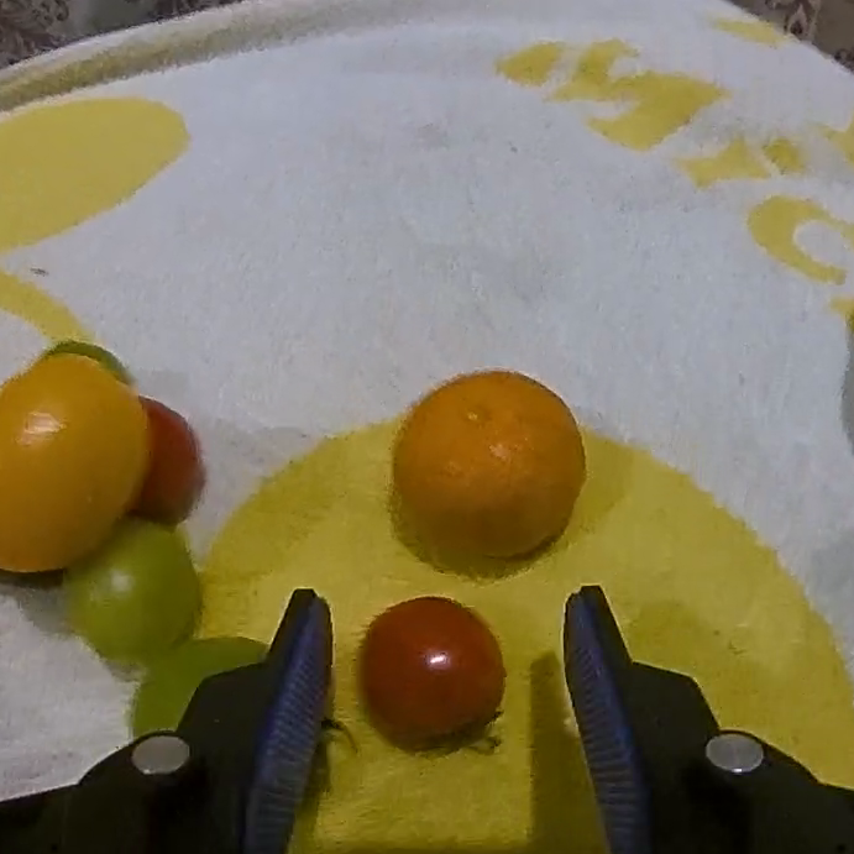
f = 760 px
Comparing the red tomato at x=430, y=661 and the orange at x=486, y=455, the physically smaller object is the red tomato.
In image terms, the vertical direction the red tomato at x=430, y=661 must move to reach the orange at x=486, y=455 is up.
